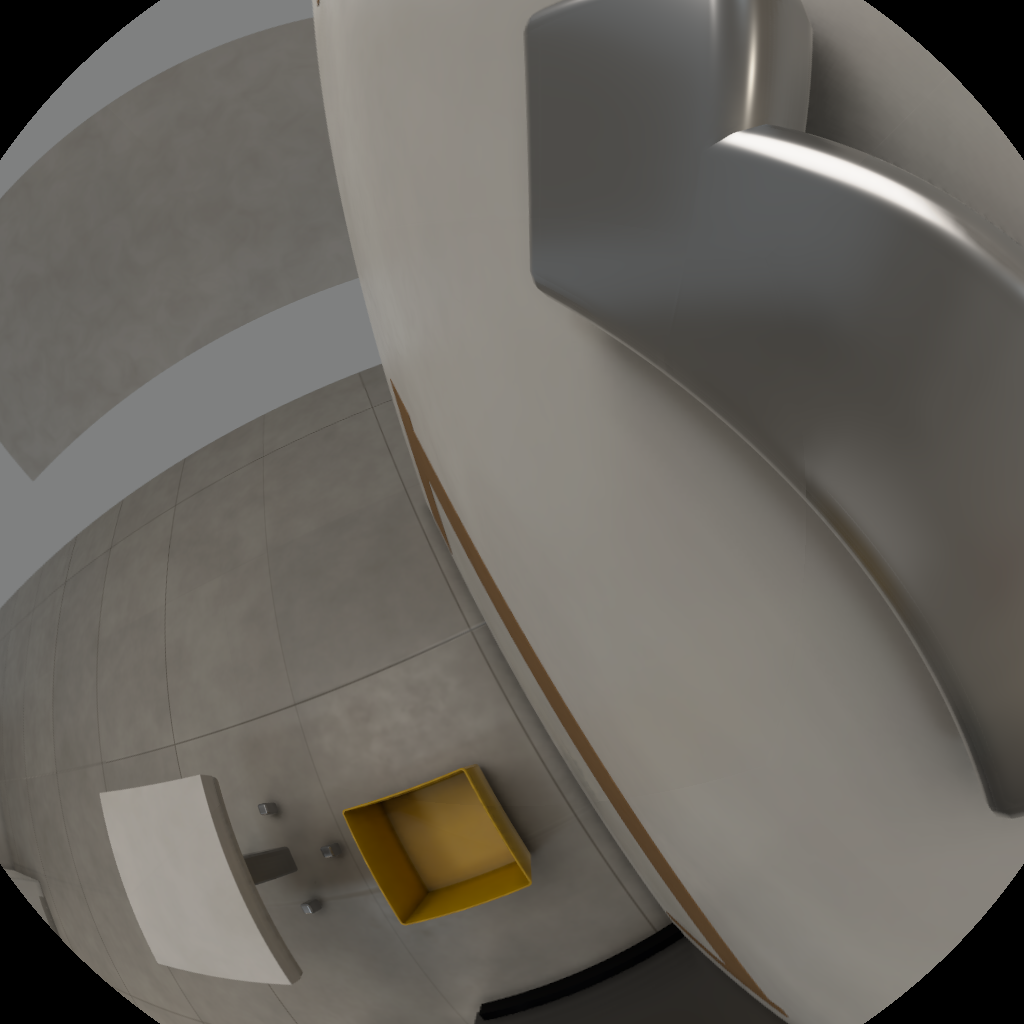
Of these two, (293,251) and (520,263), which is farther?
(293,251)

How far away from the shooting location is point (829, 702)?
0.063 meters

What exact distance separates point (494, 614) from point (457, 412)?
0.503 metres

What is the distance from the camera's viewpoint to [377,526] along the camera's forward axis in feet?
4.156

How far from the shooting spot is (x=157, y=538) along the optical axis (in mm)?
1262

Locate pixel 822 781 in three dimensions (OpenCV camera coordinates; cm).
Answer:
(9.7, 8.5, 6.6)

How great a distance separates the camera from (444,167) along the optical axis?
128 mm

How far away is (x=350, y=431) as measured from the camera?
158.4cm

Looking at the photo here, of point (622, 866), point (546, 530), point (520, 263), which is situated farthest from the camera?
point (622, 866)

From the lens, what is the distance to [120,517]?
1358mm

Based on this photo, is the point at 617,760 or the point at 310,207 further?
the point at 310,207

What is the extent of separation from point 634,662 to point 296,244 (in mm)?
4076

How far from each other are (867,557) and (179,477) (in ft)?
7.906

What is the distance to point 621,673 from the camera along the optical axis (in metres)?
0.200

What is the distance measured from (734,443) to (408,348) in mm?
420

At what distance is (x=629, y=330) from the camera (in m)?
0.061

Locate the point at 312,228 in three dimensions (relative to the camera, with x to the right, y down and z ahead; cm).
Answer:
(-187.8, -266.8, 245.6)

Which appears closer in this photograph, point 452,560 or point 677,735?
point 677,735

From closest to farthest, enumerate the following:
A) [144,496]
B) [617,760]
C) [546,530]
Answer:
[546,530]
[617,760]
[144,496]

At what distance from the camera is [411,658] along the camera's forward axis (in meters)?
0.991

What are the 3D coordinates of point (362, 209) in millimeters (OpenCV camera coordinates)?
(-194, -393, 348)

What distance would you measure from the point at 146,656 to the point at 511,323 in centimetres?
180.3

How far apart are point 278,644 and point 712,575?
128.7cm
